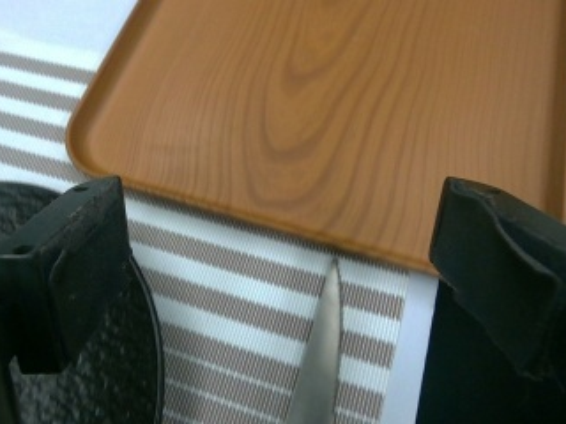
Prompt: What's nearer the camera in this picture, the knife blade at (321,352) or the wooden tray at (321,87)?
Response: the knife blade

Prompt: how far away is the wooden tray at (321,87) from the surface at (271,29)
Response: around 57 mm

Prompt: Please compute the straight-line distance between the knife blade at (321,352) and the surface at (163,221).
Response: around 107 mm

